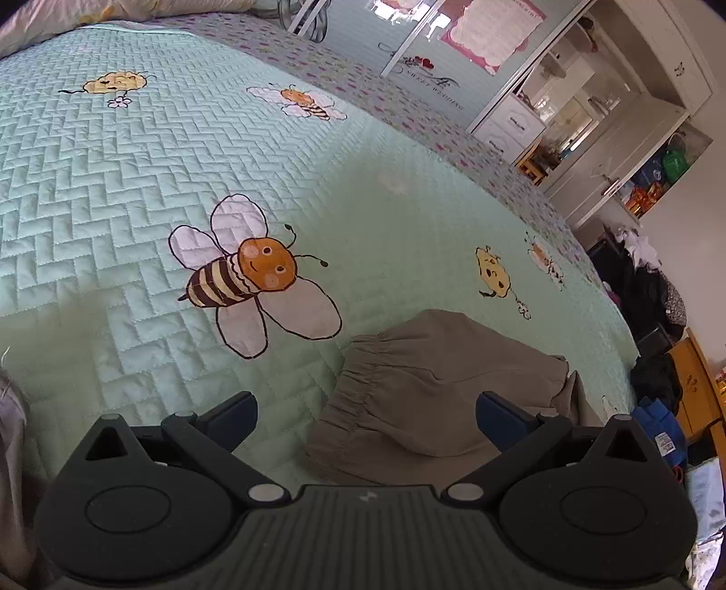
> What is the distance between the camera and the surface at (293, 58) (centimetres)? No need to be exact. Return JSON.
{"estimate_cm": 69}
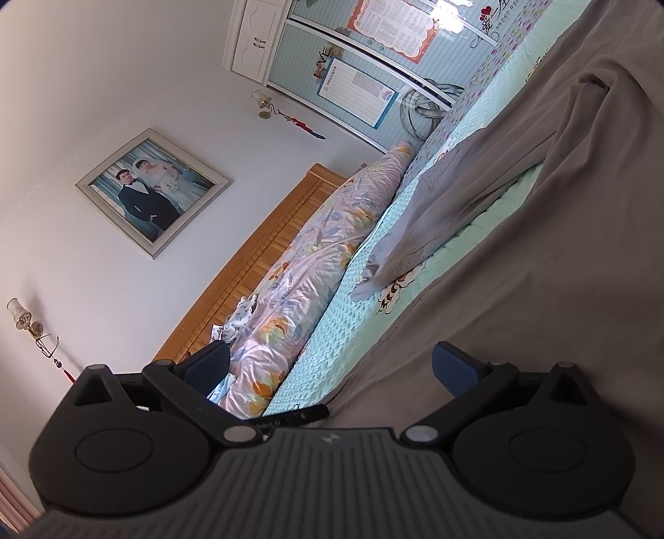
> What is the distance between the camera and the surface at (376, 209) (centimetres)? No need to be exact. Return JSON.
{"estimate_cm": 128}
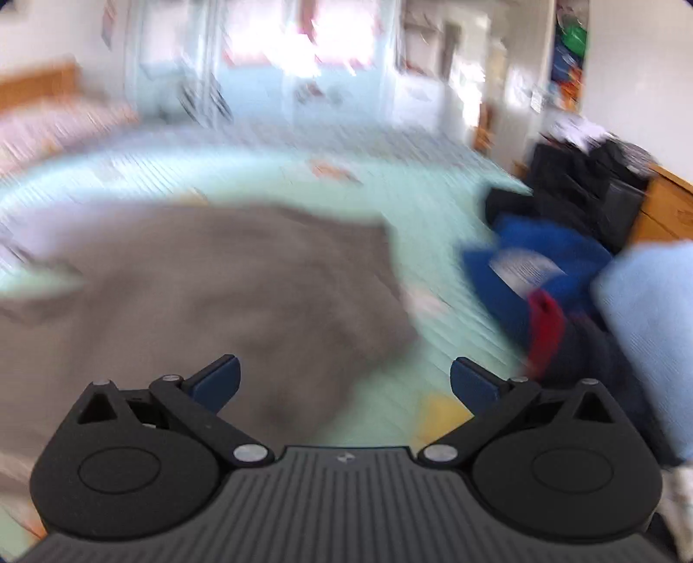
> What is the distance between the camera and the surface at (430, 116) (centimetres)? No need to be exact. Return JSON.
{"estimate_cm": 211}
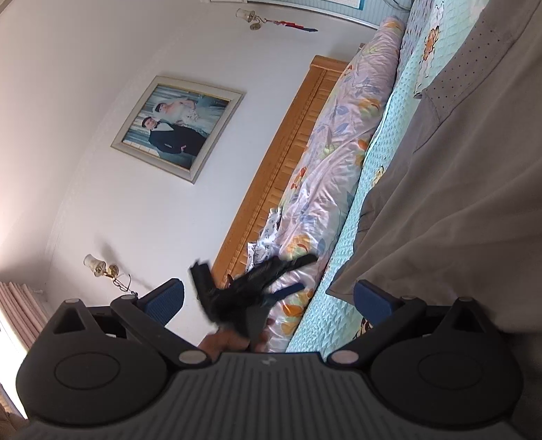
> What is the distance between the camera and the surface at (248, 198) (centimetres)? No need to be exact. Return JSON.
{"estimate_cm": 145}
